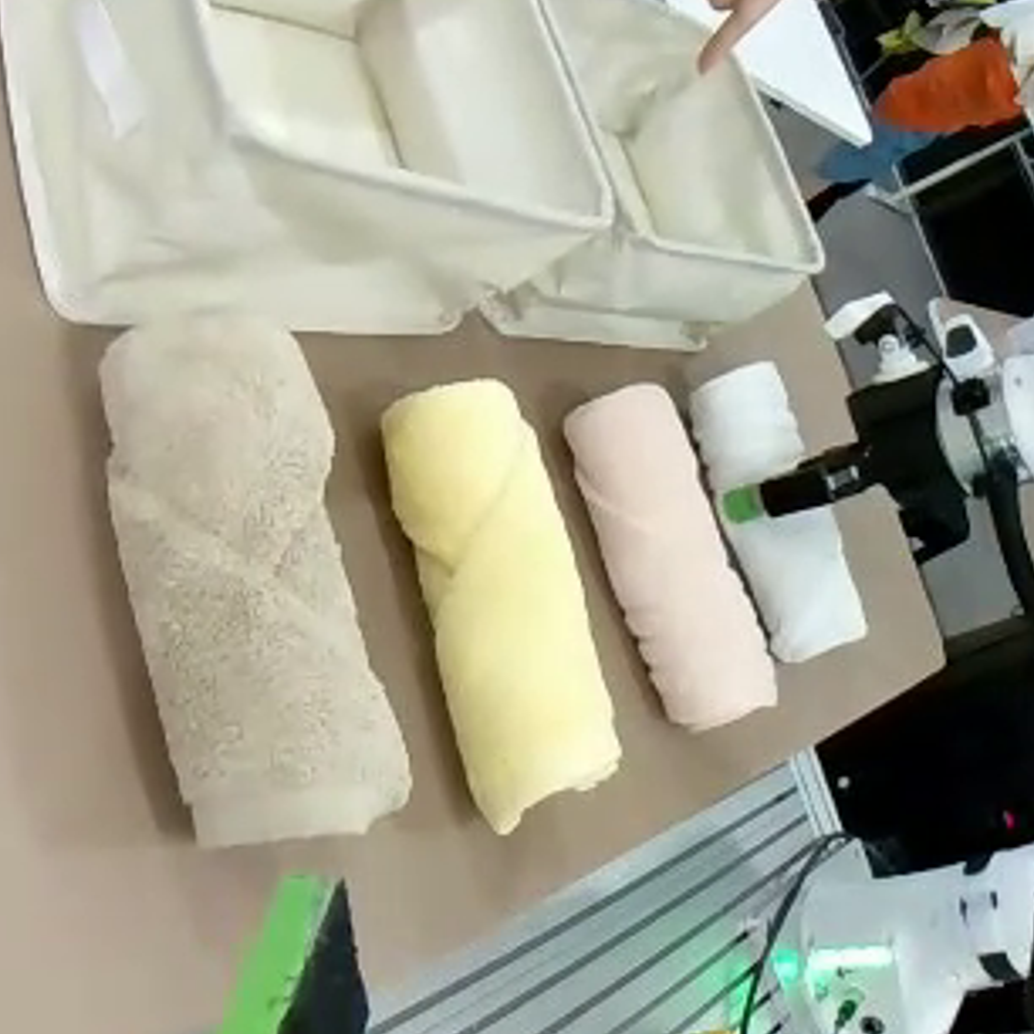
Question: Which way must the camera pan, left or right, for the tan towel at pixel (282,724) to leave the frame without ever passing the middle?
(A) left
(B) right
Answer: B

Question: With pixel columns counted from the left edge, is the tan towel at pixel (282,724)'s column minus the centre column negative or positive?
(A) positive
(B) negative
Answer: B

